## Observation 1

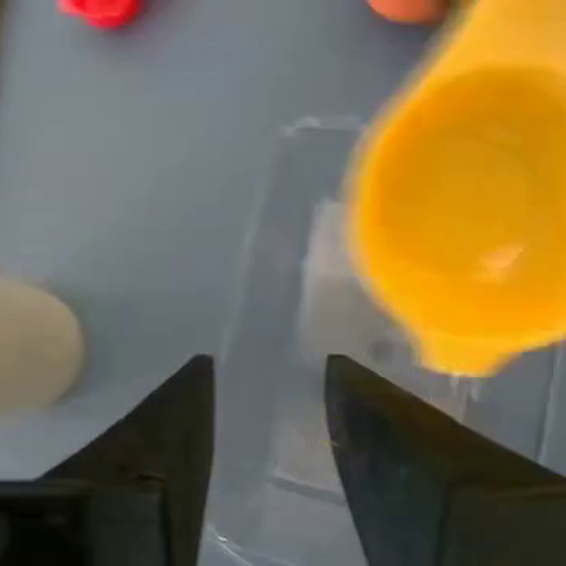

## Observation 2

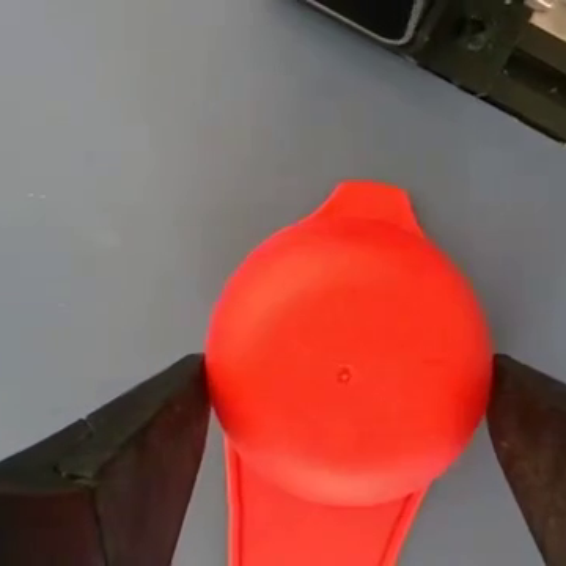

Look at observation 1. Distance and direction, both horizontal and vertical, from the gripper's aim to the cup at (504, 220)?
Right: 5.9 centimetres and up: 2.8 centimetres.

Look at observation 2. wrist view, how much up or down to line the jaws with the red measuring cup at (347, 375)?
Up: 1.1 centimetres.

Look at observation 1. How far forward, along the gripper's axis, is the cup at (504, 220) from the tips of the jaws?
Approx. 2.7 centimetres.

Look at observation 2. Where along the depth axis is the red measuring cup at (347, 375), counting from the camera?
Approx. 8.9 centimetres.

